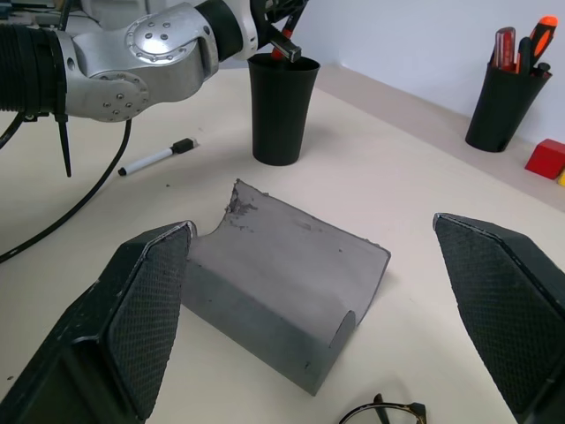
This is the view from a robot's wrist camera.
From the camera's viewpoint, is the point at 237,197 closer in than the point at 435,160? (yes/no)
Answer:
Yes
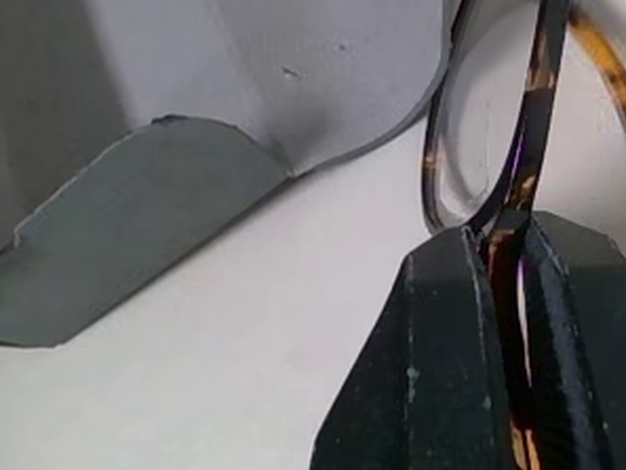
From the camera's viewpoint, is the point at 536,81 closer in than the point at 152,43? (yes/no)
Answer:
Yes
